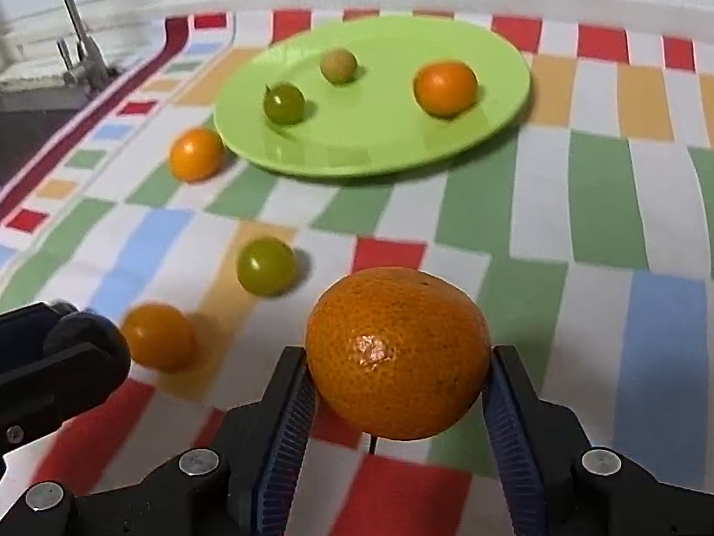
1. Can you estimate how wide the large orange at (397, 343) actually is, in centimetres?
3.9 centimetres
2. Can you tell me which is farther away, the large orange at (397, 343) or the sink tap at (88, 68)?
the sink tap
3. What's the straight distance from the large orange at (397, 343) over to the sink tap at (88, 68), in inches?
20.6 inches
